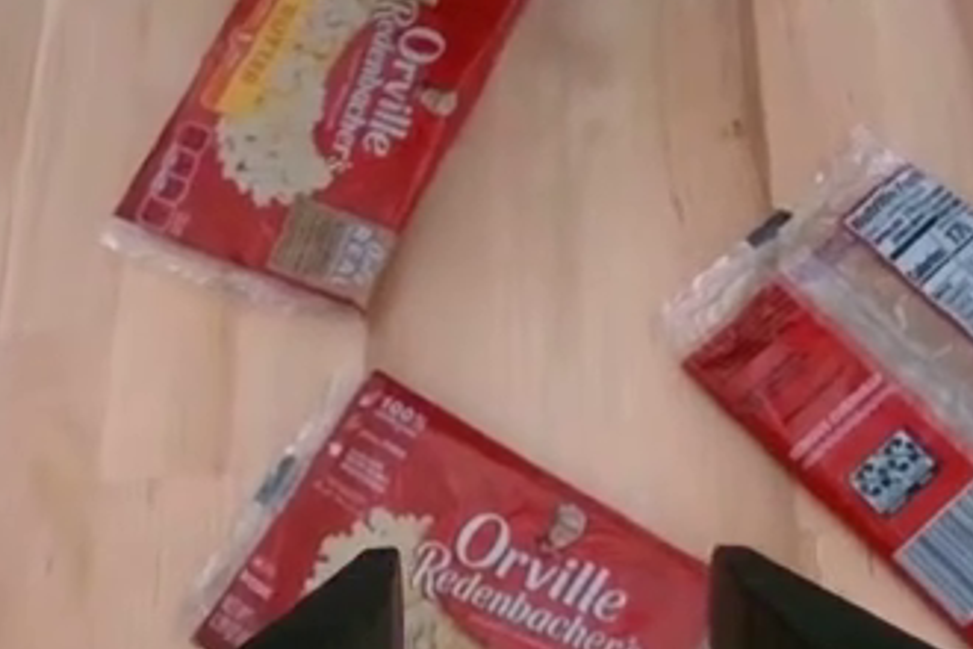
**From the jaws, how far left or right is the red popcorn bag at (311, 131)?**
left 6.8 cm

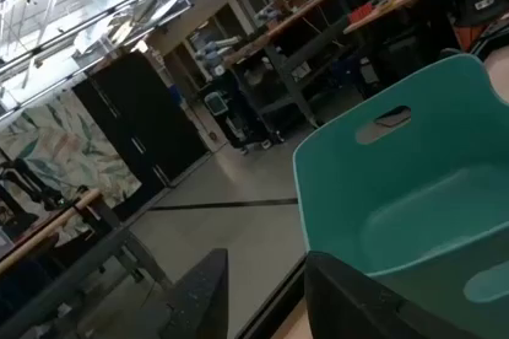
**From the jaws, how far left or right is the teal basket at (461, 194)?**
right 20.7 cm

